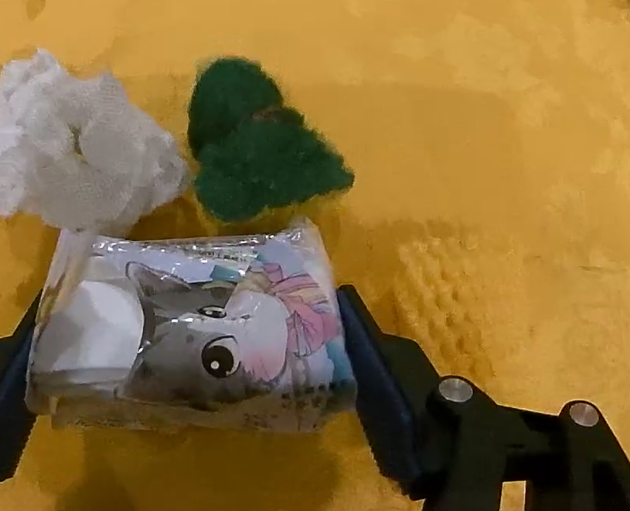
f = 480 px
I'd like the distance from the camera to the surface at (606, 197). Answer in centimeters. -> about 18 cm
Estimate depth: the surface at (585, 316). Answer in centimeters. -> about 15 cm
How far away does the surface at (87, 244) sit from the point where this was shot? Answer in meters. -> about 0.10 m
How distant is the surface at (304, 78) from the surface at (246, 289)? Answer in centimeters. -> about 12 cm
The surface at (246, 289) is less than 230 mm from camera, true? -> yes
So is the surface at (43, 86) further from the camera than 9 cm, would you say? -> yes
